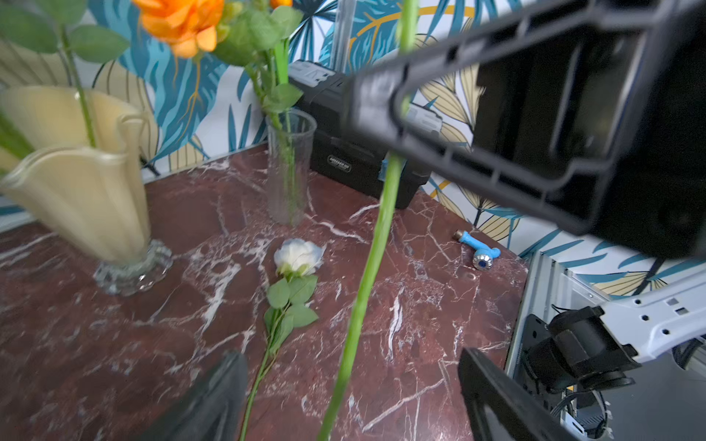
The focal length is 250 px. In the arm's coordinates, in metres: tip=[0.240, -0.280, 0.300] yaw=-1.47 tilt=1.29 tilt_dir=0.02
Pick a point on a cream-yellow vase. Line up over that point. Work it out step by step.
Cream-yellow vase: pixel (77, 184)
Where the gripper would land: (352, 359)
Offset right in the picture ≈ -0.237 m
Offset up in the picture ≈ 0.152 m
Picture right, in the arm's axes = (cos(yaw), sin(yaw)) = (cos(-1.47), sin(-1.47)) = (0.101, -0.995)
Picture up, in the arm's axes = (-sin(yaw), cos(yaw)) = (0.995, 0.101)
Move = offset right * picture right + offset up * picture up = -0.237 * (0.101, -0.995) + 0.152 * (0.995, 0.101) = (0.127, 0.251) m
New position = tip + move = (0.240, -0.280) + (0.127, 0.251) = (0.367, -0.029) m
Distance to move = sqrt(0.127^2 + 0.251^2) = 0.281 m
Lined up before moving (within 0.02 m)? 0.281 >= 0.02, so no
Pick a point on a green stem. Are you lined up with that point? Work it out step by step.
Green stem: pixel (62, 28)
Where the gripper would land: (352, 359)
Offset right in the picture ≈ -0.300 m
Offset up in the picture ≈ 0.275 m
Picture right, in the arm's axes = (cos(yaw), sin(yaw)) = (cos(-1.47), sin(-1.47)) = (0.101, -0.995)
Picture up, in the arm's axes = (-sin(yaw), cos(yaw)) = (0.995, 0.101)
Move = offset right * picture right + offset up * picture up = -0.300 * (0.101, -0.995) + 0.275 * (0.995, 0.101) = (0.243, 0.326) m
New position = tip + move = (0.240, -0.280) + (0.243, 0.326) = (0.483, 0.046) m
Distance to move = sqrt(0.243^2 + 0.326^2) = 0.407 m
Lined up (within 0.02 m)? 0.407 >= 0.02, so no
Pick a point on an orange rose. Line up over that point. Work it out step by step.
Orange rose: pixel (179, 22)
Where the gripper would land: (352, 359)
Offset right in the picture ≈ -0.142 m
Offset up in the picture ≈ 0.194 m
Picture right, in the arm's axes = (cos(yaw), sin(yaw)) = (cos(-1.47), sin(-1.47)) = (0.101, -0.995)
Picture up, in the arm's axes = (-sin(yaw), cos(yaw)) = (0.995, 0.101)
Move = offset right * picture right + offset up * picture up = -0.142 * (0.101, -0.995) + 0.194 * (0.995, 0.101) = (0.179, 0.161) m
New position = tip + move = (0.240, -0.280) + (0.179, 0.161) = (0.419, -0.119) m
Distance to move = sqrt(0.179^2 + 0.161^2) = 0.241 m
Lined up before moving (within 0.02 m)? 0.241 >= 0.02, so no
